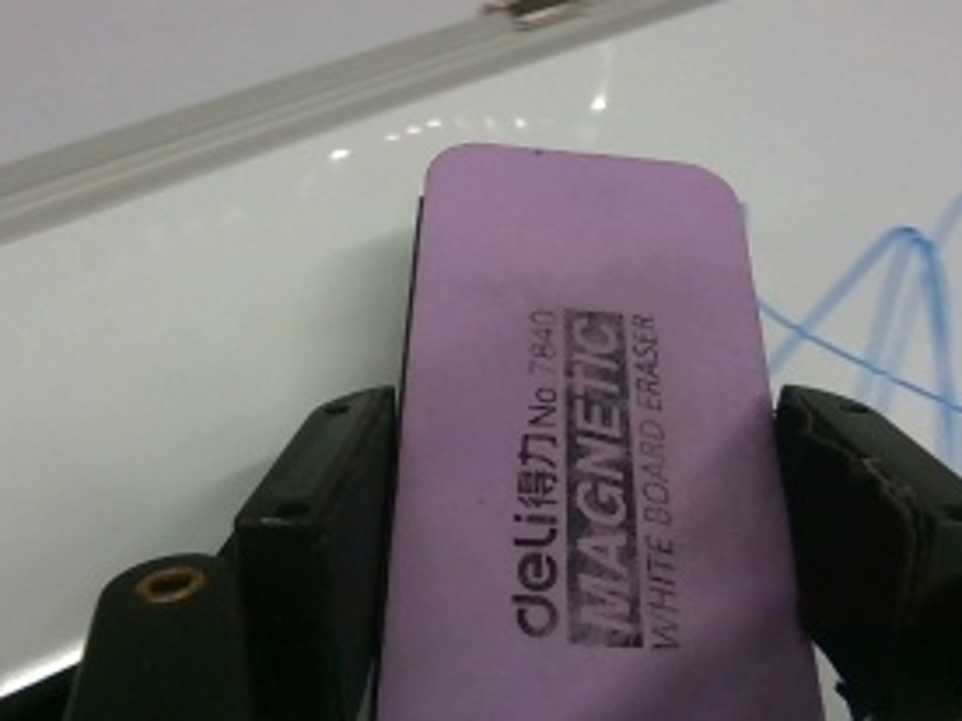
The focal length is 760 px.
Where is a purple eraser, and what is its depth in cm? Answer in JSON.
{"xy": [599, 708], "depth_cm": 7.6}
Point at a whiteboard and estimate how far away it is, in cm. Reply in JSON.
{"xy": [43, 404], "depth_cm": 12.6}
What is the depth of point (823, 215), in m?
0.162
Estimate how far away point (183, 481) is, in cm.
12.2
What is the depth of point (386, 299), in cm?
14.1
